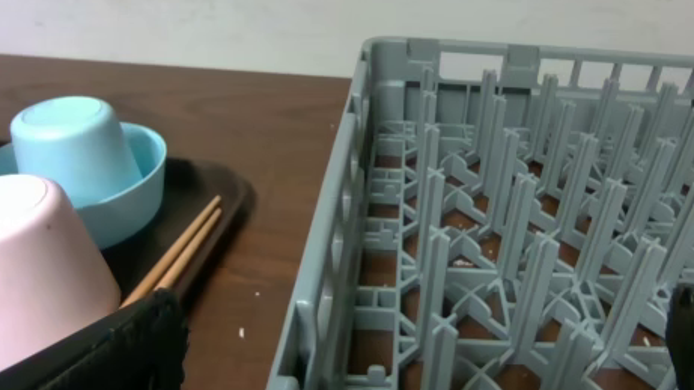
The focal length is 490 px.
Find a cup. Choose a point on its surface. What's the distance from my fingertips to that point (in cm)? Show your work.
Where the fingertips would meet: at (414, 331), depth: about 9.5 cm
Cup: at (70, 145), depth: about 29.2 cm
Forward = object depth - fingertip depth = 29.2 - 9.5 = 19.7 cm
Right of the fingertips: about -20.8 cm
Down from the fingertips: about -3.9 cm
Distance = sqrt(forward^2 + right^2 + down^2) = sqrt(19.7^2 + (-20.8)^2 + (-3.9)^2) = 28.9 cm
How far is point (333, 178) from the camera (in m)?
0.244
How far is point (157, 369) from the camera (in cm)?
8.6
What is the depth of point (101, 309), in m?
0.266
